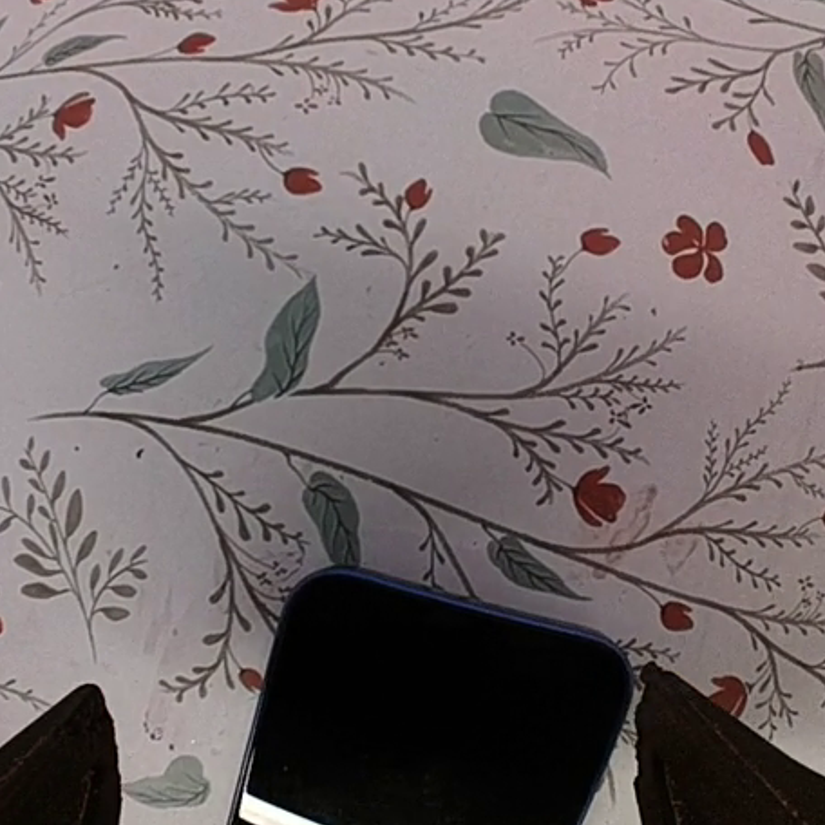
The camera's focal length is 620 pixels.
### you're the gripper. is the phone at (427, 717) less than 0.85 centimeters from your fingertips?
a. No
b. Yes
a. No

